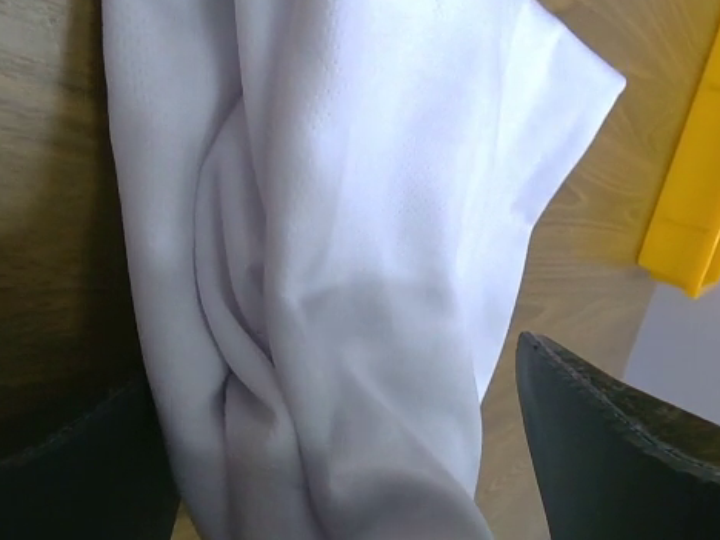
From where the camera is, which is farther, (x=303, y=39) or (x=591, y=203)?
(x=591, y=203)

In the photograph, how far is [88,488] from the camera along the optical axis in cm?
9.3

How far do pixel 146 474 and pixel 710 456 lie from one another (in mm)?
96

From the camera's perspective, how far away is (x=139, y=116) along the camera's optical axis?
11.2 cm

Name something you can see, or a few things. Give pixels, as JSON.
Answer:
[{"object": "white t-shirt", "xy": [350, 134]}]

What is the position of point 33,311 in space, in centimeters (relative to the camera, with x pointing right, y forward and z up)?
(-6.3, 11.7, -0.8)

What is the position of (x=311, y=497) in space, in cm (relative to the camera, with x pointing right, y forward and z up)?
(-0.9, 11.7, -4.4)

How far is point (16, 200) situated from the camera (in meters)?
0.108

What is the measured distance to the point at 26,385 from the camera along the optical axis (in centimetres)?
12.1

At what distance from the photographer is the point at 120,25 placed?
0.108m

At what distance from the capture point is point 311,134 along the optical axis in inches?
4.48

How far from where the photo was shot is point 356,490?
0.114 meters

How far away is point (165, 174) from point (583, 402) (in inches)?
3.36

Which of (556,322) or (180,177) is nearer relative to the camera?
(180,177)

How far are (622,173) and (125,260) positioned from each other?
389 millimetres

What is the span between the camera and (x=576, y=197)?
0.362 metres

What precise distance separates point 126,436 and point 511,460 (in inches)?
15.31

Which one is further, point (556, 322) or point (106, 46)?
point (556, 322)
